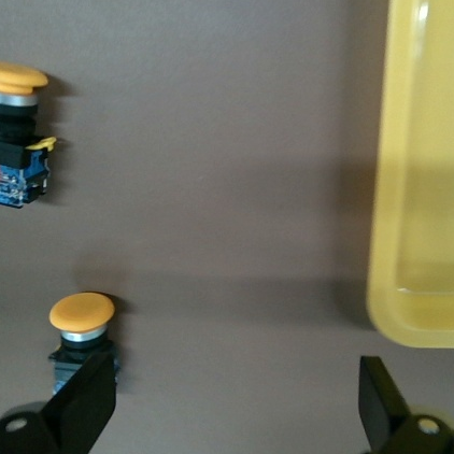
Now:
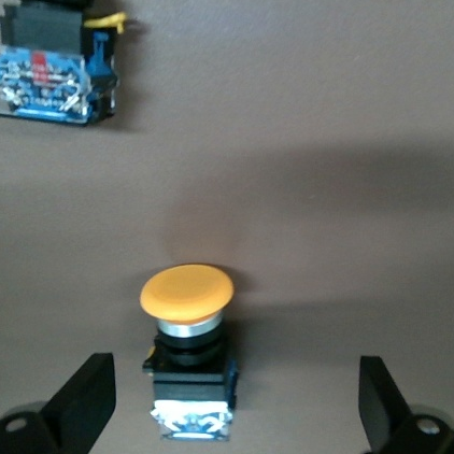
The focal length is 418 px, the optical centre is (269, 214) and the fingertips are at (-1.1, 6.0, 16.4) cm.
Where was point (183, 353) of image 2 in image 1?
[76, 351]
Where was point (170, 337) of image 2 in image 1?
[67, 340]
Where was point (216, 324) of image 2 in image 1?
[100, 333]
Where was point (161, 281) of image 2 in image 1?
[64, 304]
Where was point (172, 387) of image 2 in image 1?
[67, 373]
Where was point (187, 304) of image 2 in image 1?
[79, 321]
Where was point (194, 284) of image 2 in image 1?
[87, 307]
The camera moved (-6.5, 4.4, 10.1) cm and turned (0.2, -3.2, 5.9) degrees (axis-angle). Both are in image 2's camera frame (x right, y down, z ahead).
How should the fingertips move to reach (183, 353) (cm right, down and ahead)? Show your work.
In image 1: (76, 351)
Lens distortion: small
Without the rotation = (76, 351) rotated by (-0.2, 3.2, -5.9) degrees = (118, 367)
Shift in x = 118 - 183 = -65 px
Pixels from centre = 118 - 269 = -151 px
Depth = (focal length · move right - pixels from centre · move ahead) / shift = (418 · (-6.5) - (-151) · 10.1) / (-65) = (-2717 - (-1525.1)) / (-65) = -1191.9 / (-65) = 18.3 cm
Right of the camera = (x - centre x) · depth / focal length = (183 - 269) · 18.3 / 418 = -3.8 cm
Down from the camera = (y - centre y) · depth / focal length = (353 - 214) · 18.3 / 418 = 6.1 cm
Offset = (right, down, depth) - fingertips = (-3.8, 6.1, 18.3) - (-1.1, 6.0, 16.4) = (-2.7, 0.1, 1.9) cm
Is that point where the fingertips would close? no
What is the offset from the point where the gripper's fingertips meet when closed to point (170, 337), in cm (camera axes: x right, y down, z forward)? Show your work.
In image 1: (67, 340)
Lens distortion: small
Without the rotation = (67, 340) rotated by (-0.2, 3.2, -5.9) degrees = (108, 357)
Shift in x = 108 - 170 = -62 px
Pixels from centre = 108 - 269 = -161 px
Depth = (focal length · move right - pixels from centre · move ahead) / shift = (418 · (-6.5) - (-161) · 10.1) / (-62) = (-2717 - (-1626.1)) / (-62) = -1090.9 / (-62) = 17.6 cm
Right of the camera = (x - centre x) · depth / focal length = (170 - 269) · 17.6 / 418 = -4.2 cm
Down from the camera = (y - centre y) · depth / focal length = (337 - 214) · 17.6 / 418 = 5.2 cm
Offset = (right, down, depth) - fingertips = (-4.2, 5.2, 17.6) - (-1.1, 6.0, 16.4) = (-3.1, -0.8, 1.2) cm
Is that point where the fingertips would close? maybe
